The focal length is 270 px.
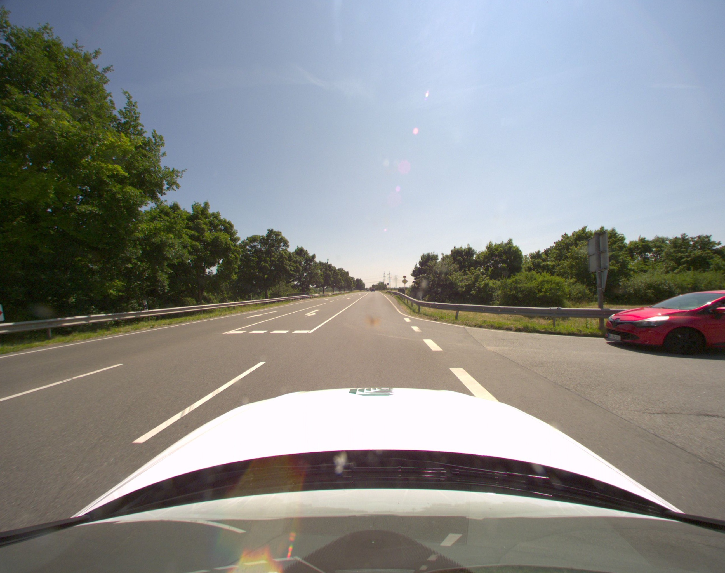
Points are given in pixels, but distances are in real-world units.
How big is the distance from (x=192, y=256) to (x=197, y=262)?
4744mm

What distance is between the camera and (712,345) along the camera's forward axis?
19.3ft

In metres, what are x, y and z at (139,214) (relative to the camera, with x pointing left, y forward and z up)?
(9.21, 10.94, 2.81)

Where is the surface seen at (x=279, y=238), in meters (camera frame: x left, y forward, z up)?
(11.33, 34.75, 5.87)

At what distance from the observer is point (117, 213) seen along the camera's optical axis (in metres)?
10.7

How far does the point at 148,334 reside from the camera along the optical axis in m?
10.3

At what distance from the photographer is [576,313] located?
895cm

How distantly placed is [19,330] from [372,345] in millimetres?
10911

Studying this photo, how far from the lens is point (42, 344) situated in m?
8.29

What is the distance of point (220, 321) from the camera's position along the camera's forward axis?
47.8ft

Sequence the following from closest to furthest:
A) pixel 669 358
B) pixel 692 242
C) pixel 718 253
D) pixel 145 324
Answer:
pixel 669 358 → pixel 145 324 → pixel 718 253 → pixel 692 242

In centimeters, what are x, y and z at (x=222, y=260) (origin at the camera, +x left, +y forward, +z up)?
(1208, 2265, 201)

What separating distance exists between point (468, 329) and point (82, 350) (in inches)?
476

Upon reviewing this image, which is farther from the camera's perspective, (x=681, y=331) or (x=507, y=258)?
(x=507, y=258)

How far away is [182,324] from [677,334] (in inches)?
696

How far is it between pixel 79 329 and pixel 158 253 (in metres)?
4.47

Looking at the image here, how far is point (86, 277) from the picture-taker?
11855 millimetres

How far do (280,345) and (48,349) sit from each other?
6.66 m

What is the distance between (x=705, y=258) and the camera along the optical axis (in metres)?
36.1

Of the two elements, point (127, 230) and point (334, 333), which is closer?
point (334, 333)

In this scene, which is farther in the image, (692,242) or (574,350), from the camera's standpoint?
(692,242)

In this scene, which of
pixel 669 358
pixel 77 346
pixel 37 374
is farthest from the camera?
pixel 77 346

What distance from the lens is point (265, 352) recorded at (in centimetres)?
664
